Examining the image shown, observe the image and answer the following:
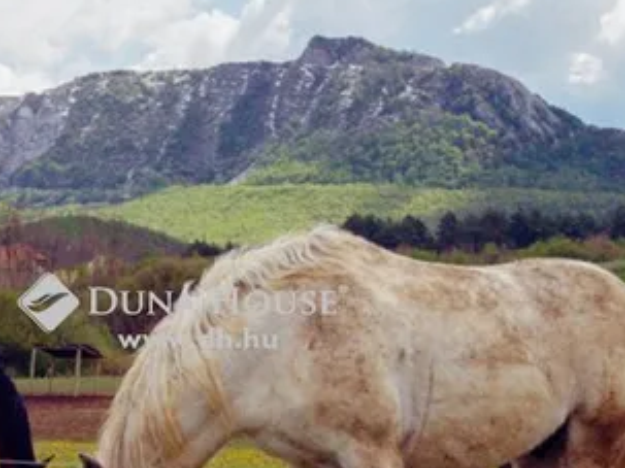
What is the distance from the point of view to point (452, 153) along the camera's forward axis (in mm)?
79526

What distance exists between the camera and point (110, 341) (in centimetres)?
2713

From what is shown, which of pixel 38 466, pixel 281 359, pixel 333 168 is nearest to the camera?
pixel 281 359

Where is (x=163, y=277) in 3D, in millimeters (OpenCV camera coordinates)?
(-3649, 1059, 27298)

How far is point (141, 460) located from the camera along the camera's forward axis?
5.43 meters

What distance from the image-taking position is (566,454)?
6.11 metres

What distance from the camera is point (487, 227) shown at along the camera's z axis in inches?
1495

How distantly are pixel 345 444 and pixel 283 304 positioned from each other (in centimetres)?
74

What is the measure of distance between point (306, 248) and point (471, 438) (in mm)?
1261

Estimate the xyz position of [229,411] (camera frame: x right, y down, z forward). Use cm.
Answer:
(-40, 87, 542)

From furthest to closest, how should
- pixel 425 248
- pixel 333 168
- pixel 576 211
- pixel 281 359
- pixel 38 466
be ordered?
1. pixel 333 168
2. pixel 576 211
3. pixel 425 248
4. pixel 38 466
5. pixel 281 359

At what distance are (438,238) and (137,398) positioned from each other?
3231 cm

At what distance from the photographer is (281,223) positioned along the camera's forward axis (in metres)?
53.3

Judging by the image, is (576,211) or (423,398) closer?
(423,398)

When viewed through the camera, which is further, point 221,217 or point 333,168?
point 333,168

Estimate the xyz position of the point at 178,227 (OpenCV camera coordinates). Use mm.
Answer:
(-6454, -309, 53631)

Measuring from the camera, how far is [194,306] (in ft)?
18.4

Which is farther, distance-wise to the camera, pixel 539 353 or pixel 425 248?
pixel 425 248

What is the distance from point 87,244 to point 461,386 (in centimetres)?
3287

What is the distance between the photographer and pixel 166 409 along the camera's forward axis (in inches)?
213

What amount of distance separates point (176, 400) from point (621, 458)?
2567mm

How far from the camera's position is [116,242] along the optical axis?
1532 inches

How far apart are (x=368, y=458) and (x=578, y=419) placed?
1364 millimetres
